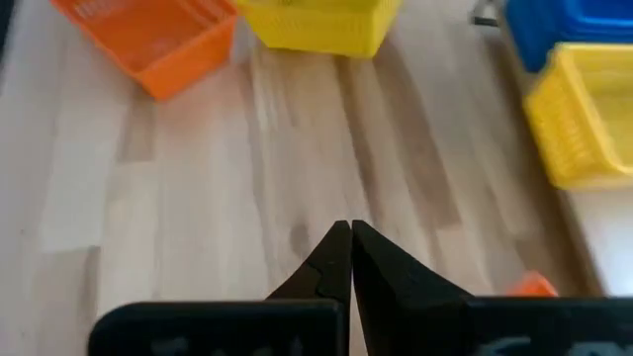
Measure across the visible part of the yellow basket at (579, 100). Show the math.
Real size ≈ 11.8 cm
Edges: (578, 44), (578, 187)
Apparent size = 187 − 44 = 143 px
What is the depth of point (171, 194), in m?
0.272
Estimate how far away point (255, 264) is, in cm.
25.9
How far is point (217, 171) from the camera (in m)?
0.285
